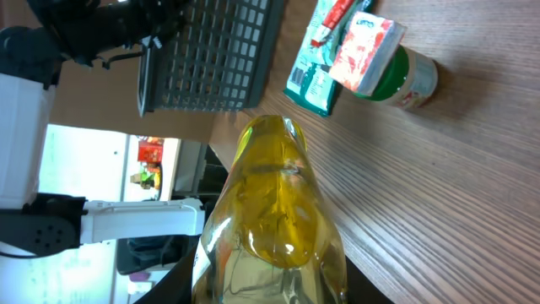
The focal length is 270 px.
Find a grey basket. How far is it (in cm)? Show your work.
Pixel: (201, 75)
Edge pixels: (142, 57), (270, 57)
Size in pixels = 270 - 142 = 128 px
Real size ≈ 29.3 cm
Depth = focal length · real size / size in pixels = 270 · 29.3 / 128 = 61.8 cm
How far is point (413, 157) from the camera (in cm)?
33.5
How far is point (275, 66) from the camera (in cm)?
65.4
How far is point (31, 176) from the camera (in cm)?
37.5
